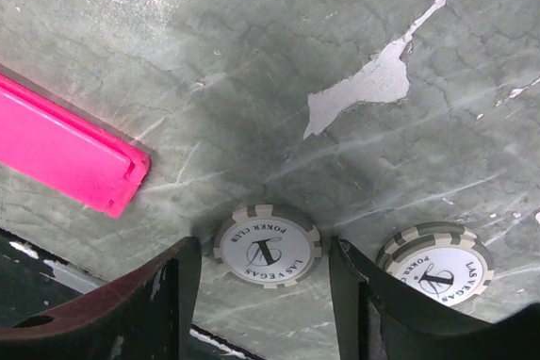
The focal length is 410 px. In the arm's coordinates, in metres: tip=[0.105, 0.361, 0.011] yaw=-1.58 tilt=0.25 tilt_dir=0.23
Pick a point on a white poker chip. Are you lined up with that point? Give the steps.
White poker chip: pixel (266, 246)
Where the gripper would land: (264, 246)
Gap right in the image ≈ 0.001 m
Gap up in the image ≈ 0.001 m
Image right, in the arm's axes = (cos(yaw), sin(yaw)) = (cos(-1.58), sin(-1.58)) = (-0.009, -1.000)
Image up, in the arm's axes = (-sin(yaw), cos(yaw)) = (1.000, -0.009)
Move = gap right × image right + gap up × image up = 0.001 × (-0.009, -1.000) + 0.001 × (1.000, -0.009) = (0.001, -0.001) m
Target = tip + move = (0.105, 0.361) + (0.001, -0.001) = (0.106, 0.360) m
Distance to move = √(0.001² + (-0.001)²) = 0.001 m
Lined up (within 0.02 m)? 0.001 < 0.02, so yes
